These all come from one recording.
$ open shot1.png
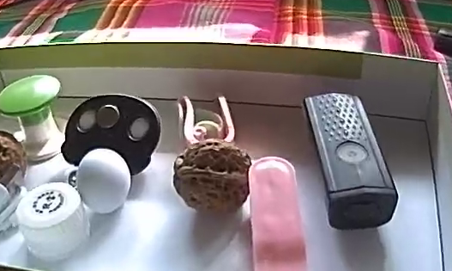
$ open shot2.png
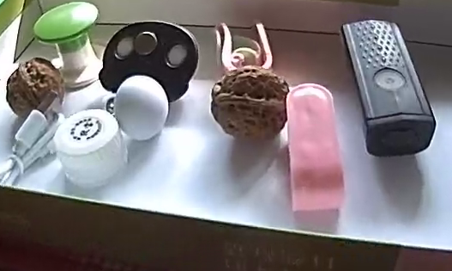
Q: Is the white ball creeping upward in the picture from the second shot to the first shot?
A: no
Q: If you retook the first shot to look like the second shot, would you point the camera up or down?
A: down
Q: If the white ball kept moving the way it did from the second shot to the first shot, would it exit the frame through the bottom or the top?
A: the bottom
